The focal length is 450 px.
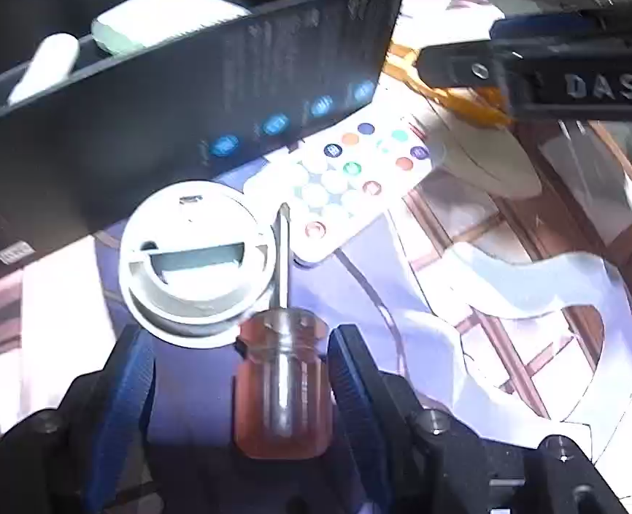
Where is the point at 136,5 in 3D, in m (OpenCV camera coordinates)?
(-0.081, -0.119, 0.175)

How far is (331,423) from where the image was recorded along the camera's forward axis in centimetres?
12.2

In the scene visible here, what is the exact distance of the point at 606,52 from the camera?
3.54 inches

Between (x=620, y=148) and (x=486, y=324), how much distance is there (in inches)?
6.30

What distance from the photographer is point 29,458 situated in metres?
0.062

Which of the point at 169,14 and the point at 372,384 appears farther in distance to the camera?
the point at 169,14

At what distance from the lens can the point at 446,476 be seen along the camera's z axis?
0.069 m

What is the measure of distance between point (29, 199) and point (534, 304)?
0.189m

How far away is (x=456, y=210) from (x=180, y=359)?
0.400ft

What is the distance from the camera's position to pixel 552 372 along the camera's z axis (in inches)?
6.21

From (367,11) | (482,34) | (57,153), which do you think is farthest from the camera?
(482,34)

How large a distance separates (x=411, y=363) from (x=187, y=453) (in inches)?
3.16

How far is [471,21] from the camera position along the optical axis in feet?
0.794

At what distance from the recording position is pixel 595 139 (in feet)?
0.714

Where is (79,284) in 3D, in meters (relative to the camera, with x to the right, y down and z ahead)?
(-0.083, 0.011, 0.144)

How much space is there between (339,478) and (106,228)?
12.1 cm

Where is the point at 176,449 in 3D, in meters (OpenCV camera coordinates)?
(-0.042, 0.062, 0.129)

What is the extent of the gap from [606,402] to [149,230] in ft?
0.640

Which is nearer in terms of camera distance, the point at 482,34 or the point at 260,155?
the point at 260,155

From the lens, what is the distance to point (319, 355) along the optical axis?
126 mm

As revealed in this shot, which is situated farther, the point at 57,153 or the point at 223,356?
the point at 223,356

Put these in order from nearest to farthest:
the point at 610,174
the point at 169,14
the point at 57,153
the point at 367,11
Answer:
1. the point at 57,153
2. the point at 367,11
3. the point at 169,14
4. the point at 610,174

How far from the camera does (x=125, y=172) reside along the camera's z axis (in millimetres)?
135
